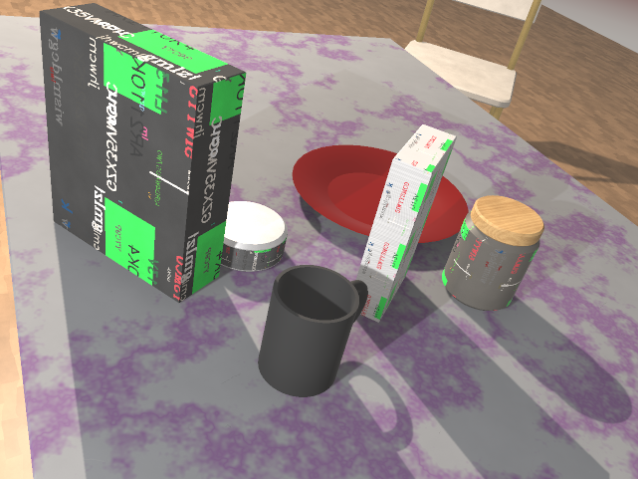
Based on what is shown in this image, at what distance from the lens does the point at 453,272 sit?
2.117 ft

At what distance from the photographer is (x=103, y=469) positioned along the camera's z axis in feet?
1.370

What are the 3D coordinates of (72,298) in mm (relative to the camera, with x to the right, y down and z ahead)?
(-219, 52, 544)

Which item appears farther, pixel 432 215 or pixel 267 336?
pixel 432 215

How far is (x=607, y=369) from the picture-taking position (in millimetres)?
612

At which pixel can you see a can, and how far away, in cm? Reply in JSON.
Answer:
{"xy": [253, 237], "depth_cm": 61.3}

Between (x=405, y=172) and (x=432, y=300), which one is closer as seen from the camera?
(x=405, y=172)

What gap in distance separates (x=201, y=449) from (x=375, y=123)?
66.3 centimetres

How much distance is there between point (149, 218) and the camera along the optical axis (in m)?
0.538

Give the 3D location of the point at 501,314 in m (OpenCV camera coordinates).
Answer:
(0.193, 0.079, 0.651)

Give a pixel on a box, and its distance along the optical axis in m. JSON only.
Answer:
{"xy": [139, 143], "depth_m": 0.505}

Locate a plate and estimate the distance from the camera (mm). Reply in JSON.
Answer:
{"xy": [359, 187], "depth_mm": 802}

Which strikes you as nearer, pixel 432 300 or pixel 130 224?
pixel 130 224

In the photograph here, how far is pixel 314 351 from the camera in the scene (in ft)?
1.554

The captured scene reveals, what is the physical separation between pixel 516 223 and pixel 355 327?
0.615ft

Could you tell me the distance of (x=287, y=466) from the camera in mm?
449

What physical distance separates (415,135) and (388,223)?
0.085 m

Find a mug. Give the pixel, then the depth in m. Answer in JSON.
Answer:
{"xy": [304, 342], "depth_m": 0.468}

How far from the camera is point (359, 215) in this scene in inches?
29.40

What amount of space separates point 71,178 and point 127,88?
13.8 cm

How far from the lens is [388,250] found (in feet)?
1.824
